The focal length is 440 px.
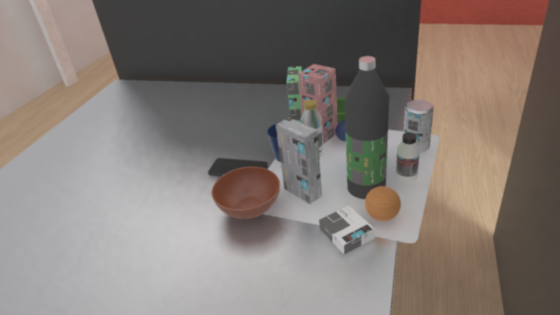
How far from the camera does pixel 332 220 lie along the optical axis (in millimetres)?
896

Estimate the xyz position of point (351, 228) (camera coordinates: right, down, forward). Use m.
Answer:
(0.142, 0.140, 0.871)

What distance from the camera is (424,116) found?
1029 millimetres

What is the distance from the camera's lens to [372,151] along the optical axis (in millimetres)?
903

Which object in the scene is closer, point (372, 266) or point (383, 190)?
point (372, 266)

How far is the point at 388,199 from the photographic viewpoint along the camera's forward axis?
877 millimetres

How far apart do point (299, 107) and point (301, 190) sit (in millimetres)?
279

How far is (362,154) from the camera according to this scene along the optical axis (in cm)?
91.0

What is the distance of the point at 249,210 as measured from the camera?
0.908 meters

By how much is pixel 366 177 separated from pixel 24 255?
0.749 m

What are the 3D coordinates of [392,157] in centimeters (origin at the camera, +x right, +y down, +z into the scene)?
(28.0, -0.1, 109.6)

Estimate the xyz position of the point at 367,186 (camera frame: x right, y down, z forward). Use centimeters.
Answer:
(19.1, 6.3, 95.5)

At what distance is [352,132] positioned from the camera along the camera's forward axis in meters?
0.895

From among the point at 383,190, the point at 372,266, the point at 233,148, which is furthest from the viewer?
the point at 233,148

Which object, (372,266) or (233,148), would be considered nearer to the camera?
(372,266)

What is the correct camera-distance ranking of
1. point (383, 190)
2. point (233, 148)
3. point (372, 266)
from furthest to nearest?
point (233, 148)
point (383, 190)
point (372, 266)

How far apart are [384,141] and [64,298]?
69.4cm

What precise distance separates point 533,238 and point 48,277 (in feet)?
3.756

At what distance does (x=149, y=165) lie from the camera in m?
1.185

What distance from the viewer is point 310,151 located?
2.996ft

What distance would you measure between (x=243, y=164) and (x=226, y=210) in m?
0.226

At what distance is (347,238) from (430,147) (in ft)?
1.337
